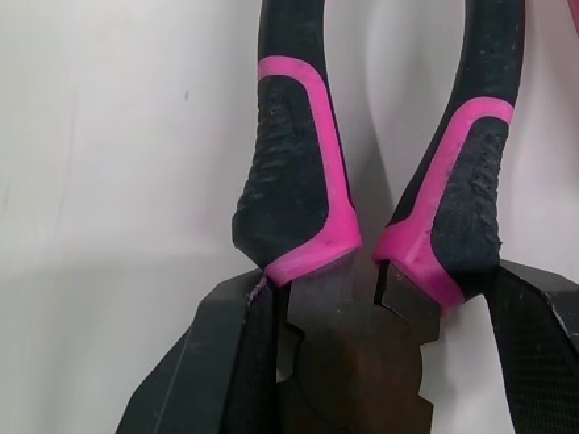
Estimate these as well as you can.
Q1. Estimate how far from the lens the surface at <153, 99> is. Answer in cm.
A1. 11.8

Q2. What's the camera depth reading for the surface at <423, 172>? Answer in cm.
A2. 9.1

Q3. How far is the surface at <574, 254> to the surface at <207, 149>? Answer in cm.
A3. 8.0

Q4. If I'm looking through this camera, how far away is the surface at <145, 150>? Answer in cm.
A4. 11.4

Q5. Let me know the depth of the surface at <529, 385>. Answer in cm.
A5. 7.4

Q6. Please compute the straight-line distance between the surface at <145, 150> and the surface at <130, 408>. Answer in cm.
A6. 6.5

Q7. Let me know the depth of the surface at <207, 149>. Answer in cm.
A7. 11.4

